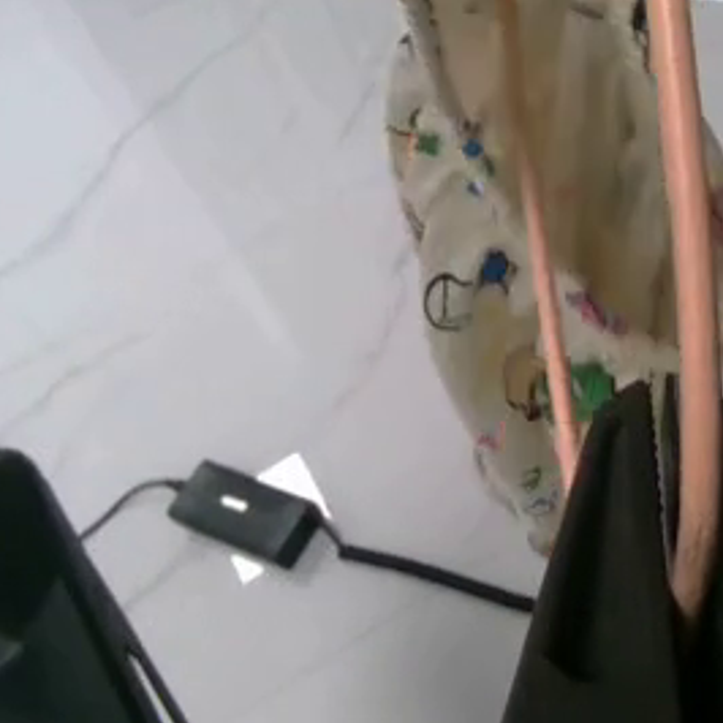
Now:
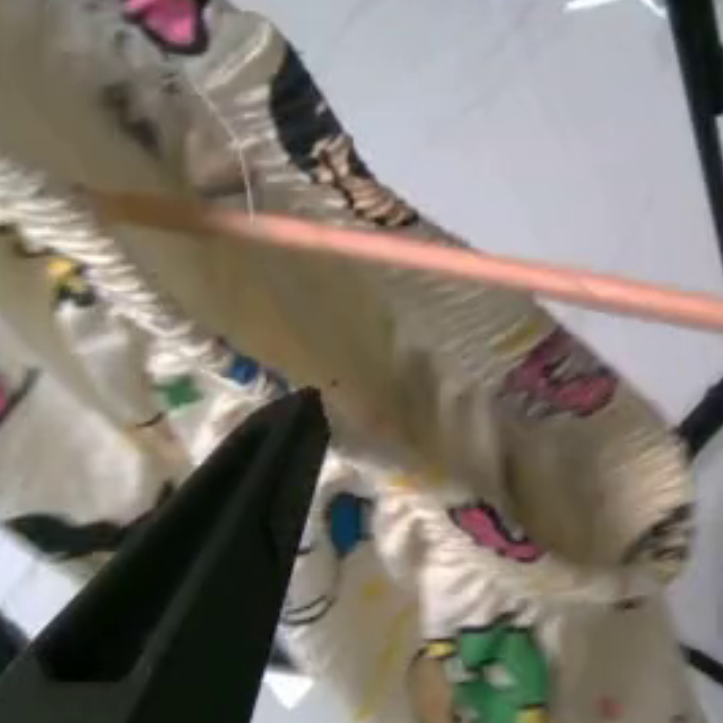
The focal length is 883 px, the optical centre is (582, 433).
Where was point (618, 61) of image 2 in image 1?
out of view
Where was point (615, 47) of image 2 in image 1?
out of view
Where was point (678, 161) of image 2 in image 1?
out of view
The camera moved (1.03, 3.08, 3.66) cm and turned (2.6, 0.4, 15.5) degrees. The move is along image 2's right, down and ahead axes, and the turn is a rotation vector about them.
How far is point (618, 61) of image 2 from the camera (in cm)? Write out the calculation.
In image 1: out of view, so can't triangulate
Depth by eye: about 163.9 cm
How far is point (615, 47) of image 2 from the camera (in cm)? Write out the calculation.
In image 1: out of view, so can't triangulate
Depth by eye: about 166.0 cm
